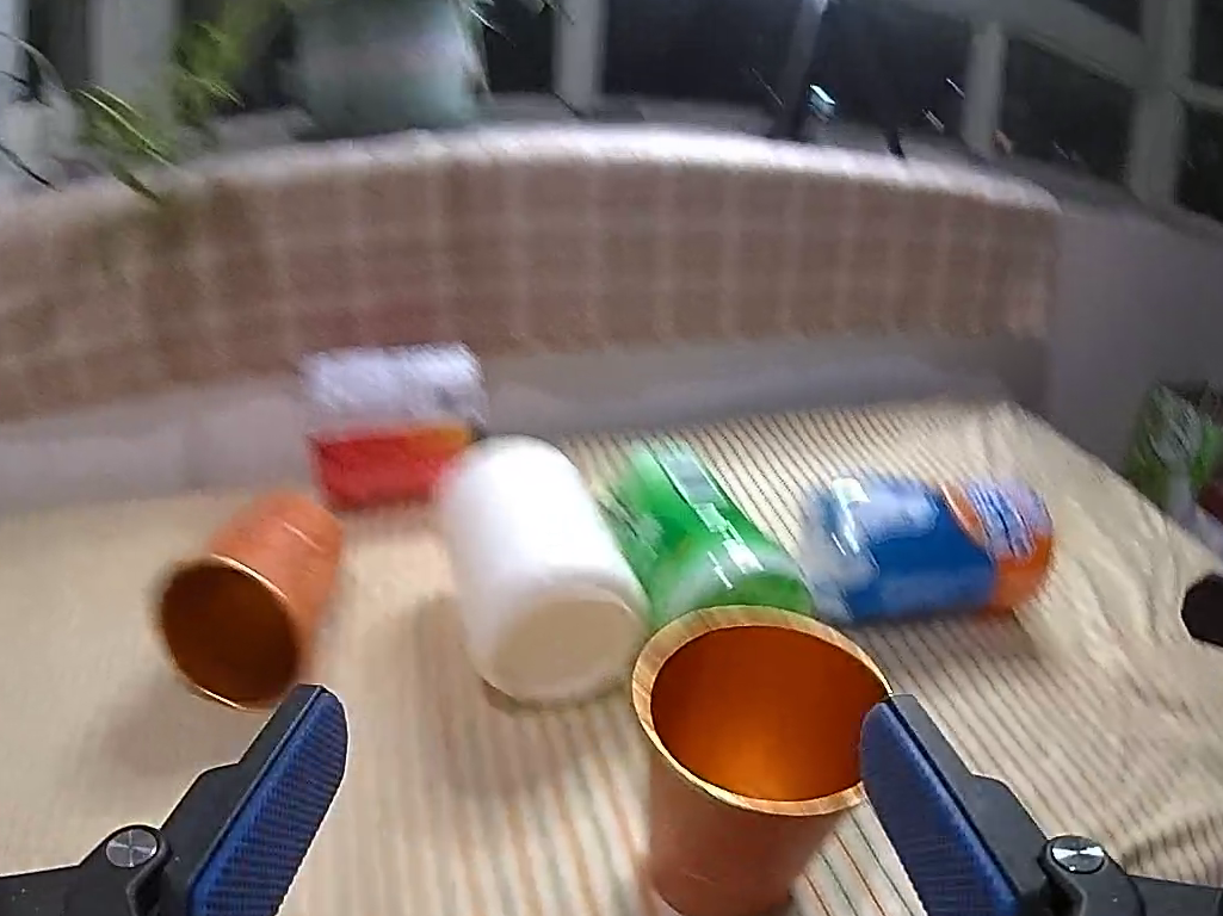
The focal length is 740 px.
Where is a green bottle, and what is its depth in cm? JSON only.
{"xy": [689, 542], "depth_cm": 29.6}
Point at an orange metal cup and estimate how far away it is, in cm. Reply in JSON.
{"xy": [238, 617], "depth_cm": 30.1}
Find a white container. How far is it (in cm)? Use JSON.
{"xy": [549, 595], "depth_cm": 26.0}
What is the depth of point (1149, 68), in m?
1.261
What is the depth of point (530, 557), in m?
0.269
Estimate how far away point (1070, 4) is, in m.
1.133
